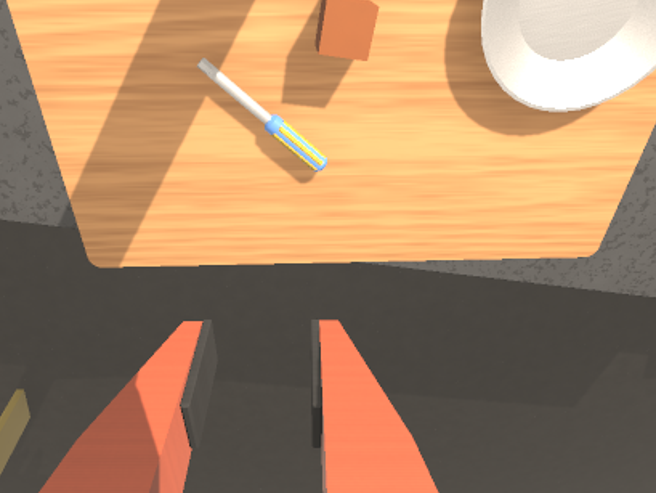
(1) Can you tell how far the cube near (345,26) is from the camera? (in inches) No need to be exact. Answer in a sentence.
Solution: As far as I can tell, the cube near (345,26) is 12 in from the camera.
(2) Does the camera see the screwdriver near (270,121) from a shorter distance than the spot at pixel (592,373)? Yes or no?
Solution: Yes
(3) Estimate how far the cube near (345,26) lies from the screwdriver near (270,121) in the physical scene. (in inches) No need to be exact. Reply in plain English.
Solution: Straight-line distance, the screwdriver near (270,121) to the cube near (345,26): 4 in.
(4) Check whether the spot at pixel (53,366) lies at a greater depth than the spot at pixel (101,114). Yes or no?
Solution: Yes
